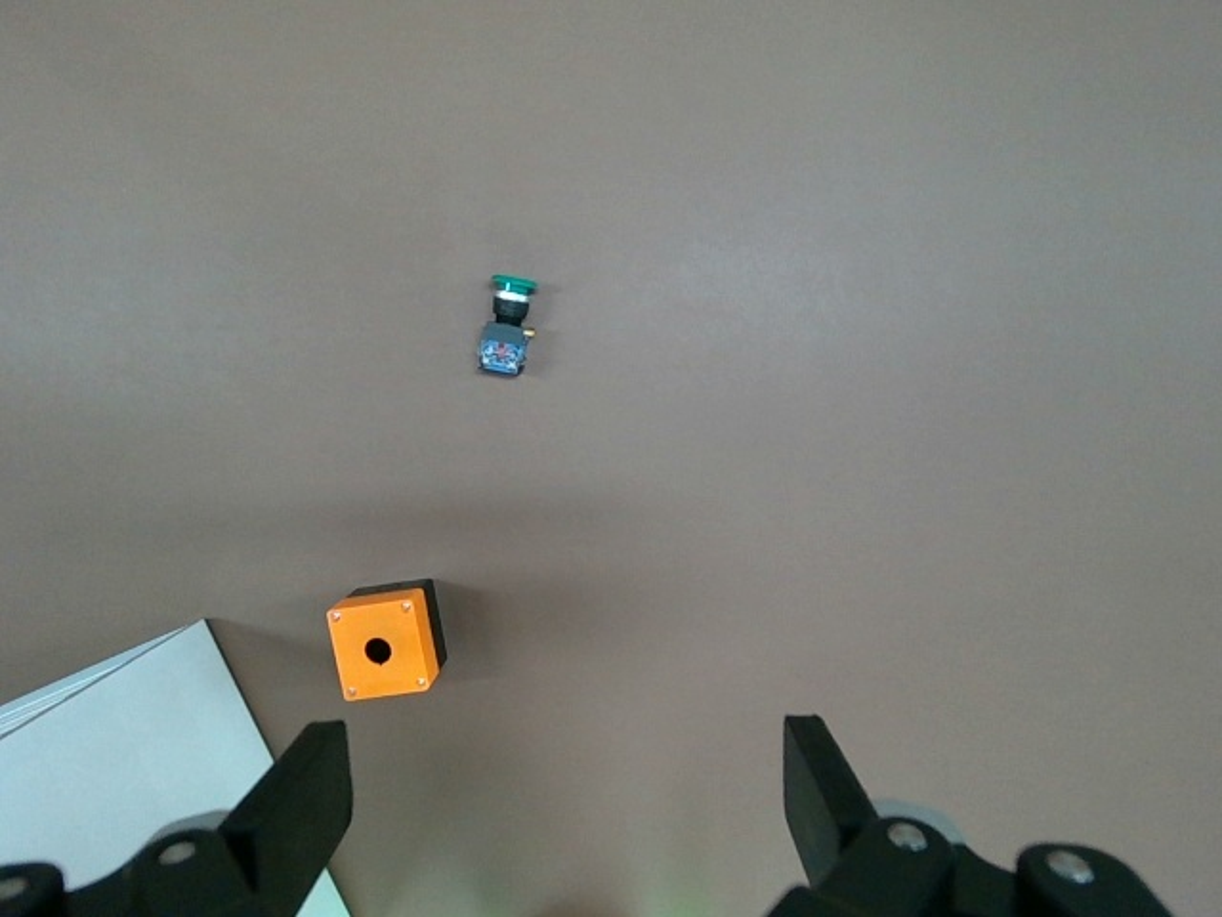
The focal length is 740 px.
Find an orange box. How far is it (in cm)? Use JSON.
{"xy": [388, 640], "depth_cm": 59.5}
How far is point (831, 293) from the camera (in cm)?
61.4
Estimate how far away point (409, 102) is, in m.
0.60
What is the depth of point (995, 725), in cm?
66.0
